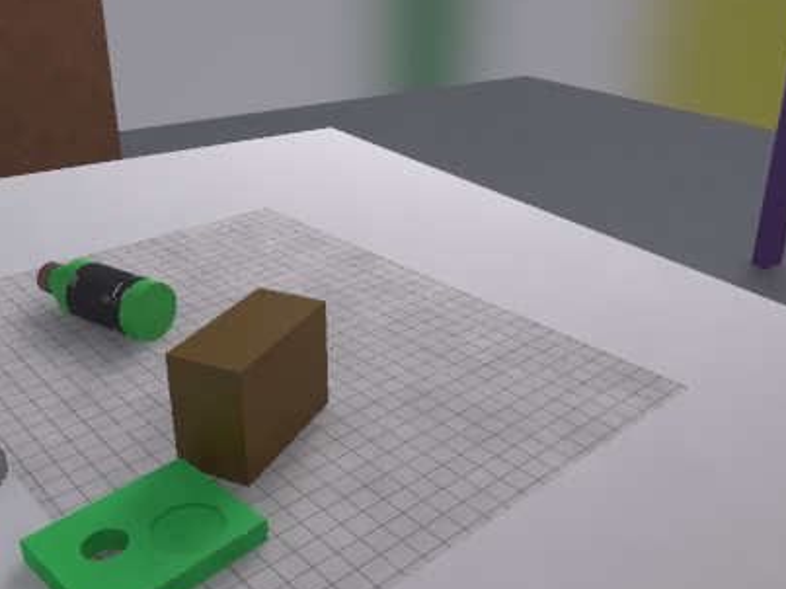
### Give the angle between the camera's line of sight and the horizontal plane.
roughly 25°

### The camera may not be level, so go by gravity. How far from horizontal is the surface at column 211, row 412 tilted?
roughly 90°

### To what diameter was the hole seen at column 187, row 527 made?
roughly 0.05 metres

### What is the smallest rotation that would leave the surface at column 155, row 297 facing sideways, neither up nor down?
roughly 1°

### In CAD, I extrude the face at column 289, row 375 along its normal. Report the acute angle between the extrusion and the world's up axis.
roughly 90°

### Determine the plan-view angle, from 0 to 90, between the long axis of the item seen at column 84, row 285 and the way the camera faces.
roughly 58°

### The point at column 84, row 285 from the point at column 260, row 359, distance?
roughly 0.28 metres

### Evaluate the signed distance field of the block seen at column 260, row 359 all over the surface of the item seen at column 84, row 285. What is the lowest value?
roughly 0.13 metres

